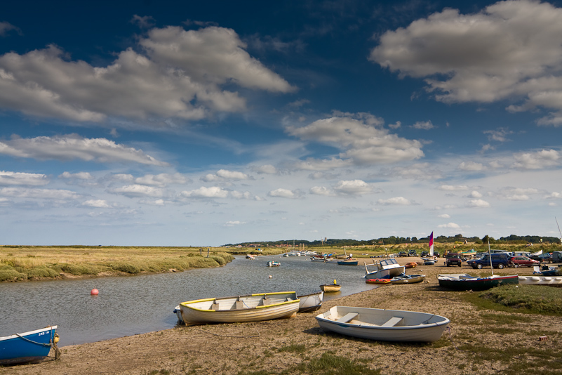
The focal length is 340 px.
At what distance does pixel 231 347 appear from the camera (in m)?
16.5

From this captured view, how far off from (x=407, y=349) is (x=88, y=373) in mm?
12899

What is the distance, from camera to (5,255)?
63.9 metres

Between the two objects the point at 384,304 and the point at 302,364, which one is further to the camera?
the point at 384,304

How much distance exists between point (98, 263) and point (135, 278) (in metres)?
9.15

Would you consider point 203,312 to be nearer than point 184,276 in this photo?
Yes

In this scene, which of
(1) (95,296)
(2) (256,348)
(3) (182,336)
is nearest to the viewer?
(2) (256,348)

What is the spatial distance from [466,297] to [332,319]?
13.6 m

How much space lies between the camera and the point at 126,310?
29.2 meters

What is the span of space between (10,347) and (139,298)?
21034mm

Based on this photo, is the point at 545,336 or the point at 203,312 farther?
the point at 203,312

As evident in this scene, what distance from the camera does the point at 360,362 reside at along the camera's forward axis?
12828 mm

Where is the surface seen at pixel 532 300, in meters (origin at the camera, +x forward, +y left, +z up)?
(20.00, -14.65, -6.59)

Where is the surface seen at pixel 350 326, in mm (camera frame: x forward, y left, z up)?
(16000, -3231, -6478)

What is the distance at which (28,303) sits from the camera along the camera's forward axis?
30.9 m

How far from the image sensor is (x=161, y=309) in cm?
2967

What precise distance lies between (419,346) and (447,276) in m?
22.2

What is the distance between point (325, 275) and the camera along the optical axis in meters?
63.2

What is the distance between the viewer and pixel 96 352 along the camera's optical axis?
1688cm

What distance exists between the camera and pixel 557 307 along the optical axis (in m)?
18.6

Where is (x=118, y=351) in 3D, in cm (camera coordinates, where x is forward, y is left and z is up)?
(1692, 801, -806)

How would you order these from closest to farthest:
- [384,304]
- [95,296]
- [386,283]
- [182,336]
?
[182,336], [384,304], [95,296], [386,283]

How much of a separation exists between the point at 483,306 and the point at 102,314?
91.4 feet
